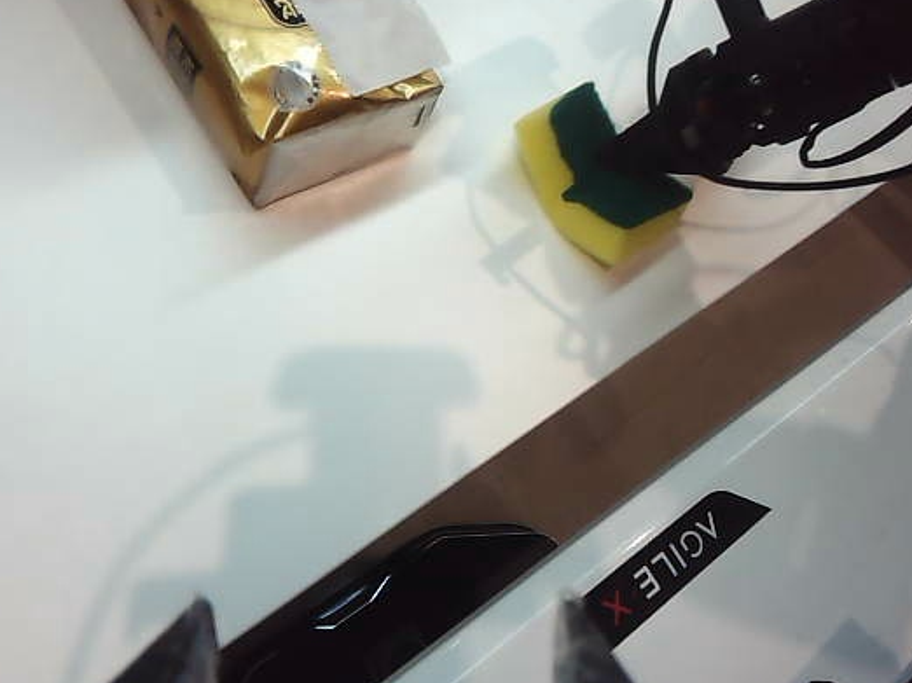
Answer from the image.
Input: Suppose a caption reads 'the logo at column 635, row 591 appears on the right side of the tissue pack'. Is the caption in error?
Output: no
Input: If you cropped rows off the top of the photo one at a time, which of the tissue pack or the logo would disappear first?
Output: the tissue pack
Input: To get the sponge more centred, should the arm rotate the camera a bit right?
Output: yes
Input: Which side of the logo, right or left from the camera's view, is nearer to the tissue pack for a hand to reach in?
Output: left
Input: Taking the sponge as zero, is the gripper's sideways error toward the camera's right or left?
Output: left
